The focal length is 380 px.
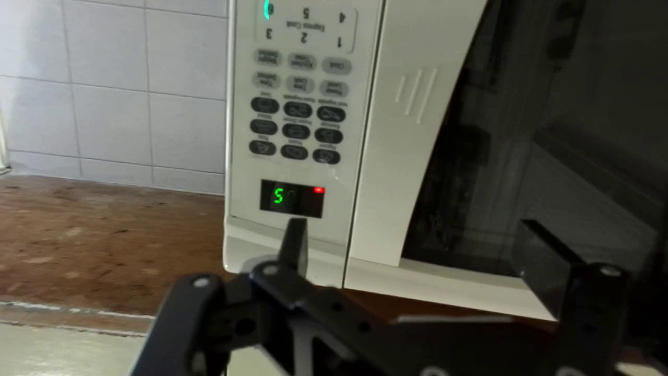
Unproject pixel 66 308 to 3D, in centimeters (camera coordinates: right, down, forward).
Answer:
(-21.6, 9.5, 30.5)

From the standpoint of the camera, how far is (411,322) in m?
0.09

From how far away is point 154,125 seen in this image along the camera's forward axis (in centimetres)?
55.4

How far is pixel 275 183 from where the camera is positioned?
20.6cm

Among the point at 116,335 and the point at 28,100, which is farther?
the point at 28,100

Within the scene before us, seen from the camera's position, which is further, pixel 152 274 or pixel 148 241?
pixel 148 241

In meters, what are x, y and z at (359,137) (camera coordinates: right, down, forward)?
(0.012, -0.026, 0.195)

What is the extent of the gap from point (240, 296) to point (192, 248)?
0.33 metres

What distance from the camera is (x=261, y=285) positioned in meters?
0.11

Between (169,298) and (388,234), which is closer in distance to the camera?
(169,298)

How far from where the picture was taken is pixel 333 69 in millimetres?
187

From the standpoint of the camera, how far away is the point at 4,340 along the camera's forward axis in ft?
0.94

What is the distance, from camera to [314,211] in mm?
209

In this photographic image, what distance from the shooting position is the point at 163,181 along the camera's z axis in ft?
1.90

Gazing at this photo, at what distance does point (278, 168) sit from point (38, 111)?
21.25 inches

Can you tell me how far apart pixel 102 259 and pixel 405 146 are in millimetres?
336

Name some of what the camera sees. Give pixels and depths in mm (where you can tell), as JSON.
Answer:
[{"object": "lit display", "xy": [300, 201], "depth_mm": 208}, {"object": "dark door window", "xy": [470, 198]}, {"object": "keypad", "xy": [298, 109], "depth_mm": 194}]

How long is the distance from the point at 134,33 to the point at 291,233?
508mm
